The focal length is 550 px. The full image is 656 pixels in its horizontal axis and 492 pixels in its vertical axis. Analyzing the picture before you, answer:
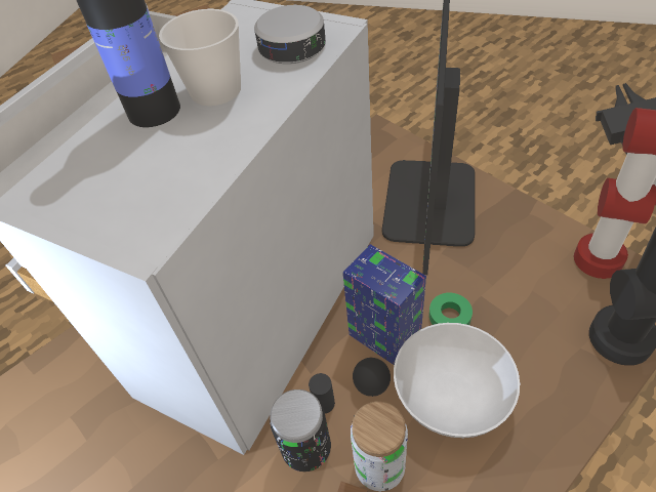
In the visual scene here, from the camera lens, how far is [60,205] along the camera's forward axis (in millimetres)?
539

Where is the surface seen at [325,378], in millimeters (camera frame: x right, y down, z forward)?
(-4, 189, 785)

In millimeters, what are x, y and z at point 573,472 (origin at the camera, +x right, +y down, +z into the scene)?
(330, 303, 739)

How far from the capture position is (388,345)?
0.827 m

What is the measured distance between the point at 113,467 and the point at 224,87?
564mm

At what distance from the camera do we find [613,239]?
0.877 m

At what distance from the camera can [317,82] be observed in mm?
638

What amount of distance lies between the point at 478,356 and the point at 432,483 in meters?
0.198

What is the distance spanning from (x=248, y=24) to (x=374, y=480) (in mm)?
621

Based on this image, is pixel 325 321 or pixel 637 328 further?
pixel 325 321

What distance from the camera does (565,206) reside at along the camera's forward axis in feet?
7.439

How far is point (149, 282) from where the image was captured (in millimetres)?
473

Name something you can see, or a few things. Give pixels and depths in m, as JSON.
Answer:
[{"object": "bowl", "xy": [456, 379], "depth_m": 0.833}, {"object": "jar", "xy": [300, 429], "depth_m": 0.683}, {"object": "monitor", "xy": [415, 177], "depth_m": 1.113}]

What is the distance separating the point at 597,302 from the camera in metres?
0.903

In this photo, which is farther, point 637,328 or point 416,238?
point 416,238

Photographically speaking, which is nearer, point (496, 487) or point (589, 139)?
point (496, 487)

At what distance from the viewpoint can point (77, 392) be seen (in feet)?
2.877

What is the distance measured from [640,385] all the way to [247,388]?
0.570 m
